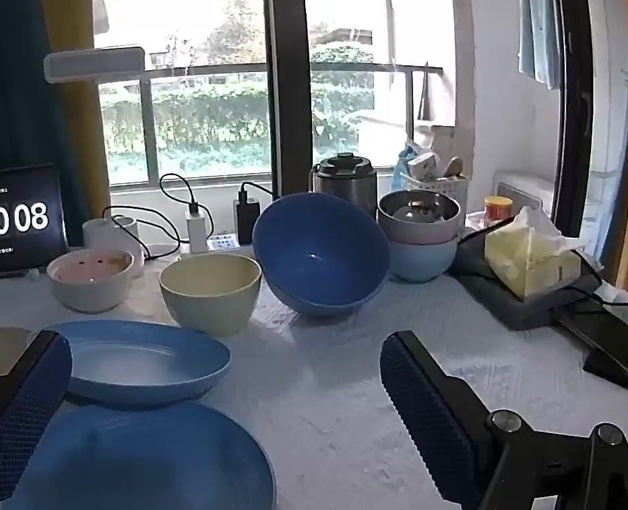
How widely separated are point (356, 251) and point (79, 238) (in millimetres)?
460

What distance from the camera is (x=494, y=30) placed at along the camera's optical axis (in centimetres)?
212.4

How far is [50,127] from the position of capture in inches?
21.34

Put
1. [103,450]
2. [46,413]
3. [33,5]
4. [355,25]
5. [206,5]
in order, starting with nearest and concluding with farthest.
[46,413]
[103,450]
[33,5]
[206,5]
[355,25]

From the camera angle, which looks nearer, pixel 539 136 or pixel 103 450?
pixel 103 450

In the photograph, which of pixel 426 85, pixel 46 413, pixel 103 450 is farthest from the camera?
pixel 426 85

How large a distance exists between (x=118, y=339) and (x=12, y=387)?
1.256ft

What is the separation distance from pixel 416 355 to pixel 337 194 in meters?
0.455

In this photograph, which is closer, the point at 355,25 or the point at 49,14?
the point at 49,14

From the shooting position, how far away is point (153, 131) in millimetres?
1999

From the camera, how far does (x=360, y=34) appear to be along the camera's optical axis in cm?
214.0

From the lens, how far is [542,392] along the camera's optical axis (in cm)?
35.2

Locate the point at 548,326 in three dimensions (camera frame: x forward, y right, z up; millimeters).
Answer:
(449, 294, -92)

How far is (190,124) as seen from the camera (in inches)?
80.86

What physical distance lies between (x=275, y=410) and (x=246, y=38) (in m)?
2.031

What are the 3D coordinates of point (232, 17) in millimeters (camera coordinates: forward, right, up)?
(1855, -373, 1222)

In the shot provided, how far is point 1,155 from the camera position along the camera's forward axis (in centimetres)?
55.4

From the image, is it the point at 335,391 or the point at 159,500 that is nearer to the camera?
the point at 159,500

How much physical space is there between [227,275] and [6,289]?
347 millimetres

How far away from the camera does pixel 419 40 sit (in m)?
2.203

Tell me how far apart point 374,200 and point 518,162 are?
2.408 metres

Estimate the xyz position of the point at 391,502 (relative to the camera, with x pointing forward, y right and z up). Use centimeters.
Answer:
(26.0, 6.5, -17.8)

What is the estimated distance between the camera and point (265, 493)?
0.247m
